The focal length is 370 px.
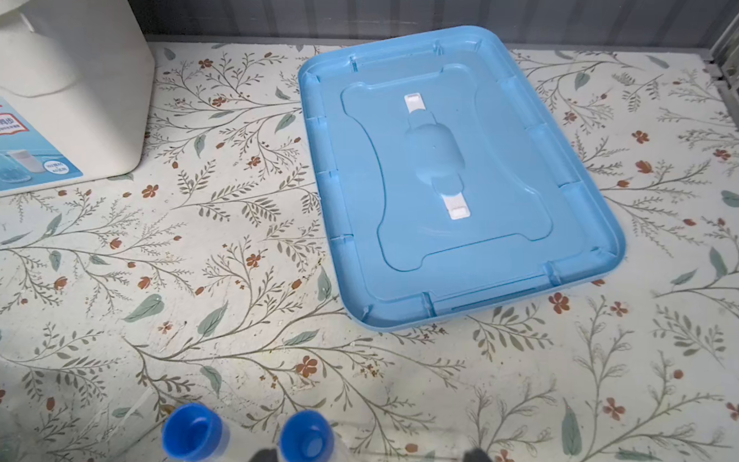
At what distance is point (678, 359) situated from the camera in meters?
0.270

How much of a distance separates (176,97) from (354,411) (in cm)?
39.9

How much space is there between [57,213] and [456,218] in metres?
0.389

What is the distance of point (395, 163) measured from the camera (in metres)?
0.378

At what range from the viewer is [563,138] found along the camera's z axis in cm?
36.9

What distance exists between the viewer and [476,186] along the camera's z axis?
0.359 m

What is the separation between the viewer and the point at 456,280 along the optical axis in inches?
12.09

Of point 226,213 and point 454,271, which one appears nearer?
point 454,271

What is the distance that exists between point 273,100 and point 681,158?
434 millimetres

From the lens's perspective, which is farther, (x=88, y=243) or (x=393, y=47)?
(x=393, y=47)

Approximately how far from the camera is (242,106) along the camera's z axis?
0.442 m

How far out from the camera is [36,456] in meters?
0.255

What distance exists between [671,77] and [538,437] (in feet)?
1.372

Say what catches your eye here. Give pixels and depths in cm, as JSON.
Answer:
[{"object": "lid", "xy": [457, 177], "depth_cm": 36.2}, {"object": "counter", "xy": [662, 338], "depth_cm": 27.9}]

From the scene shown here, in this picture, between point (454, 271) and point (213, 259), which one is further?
point (213, 259)

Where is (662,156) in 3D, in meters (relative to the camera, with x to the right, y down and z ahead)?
(0.292, -0.068, 0.374)

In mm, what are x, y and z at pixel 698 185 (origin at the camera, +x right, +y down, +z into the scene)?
(311, -39, 353)

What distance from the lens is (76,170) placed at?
36.8 cm
